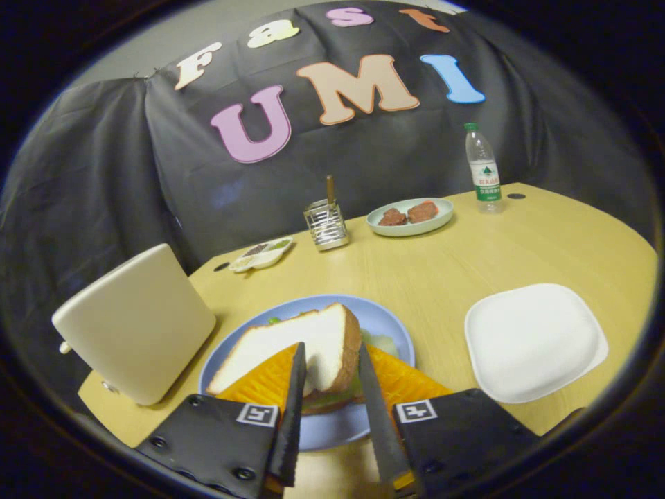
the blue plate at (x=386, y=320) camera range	0.195 m
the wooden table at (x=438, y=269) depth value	0.299 m
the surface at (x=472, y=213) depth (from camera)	0.464 m
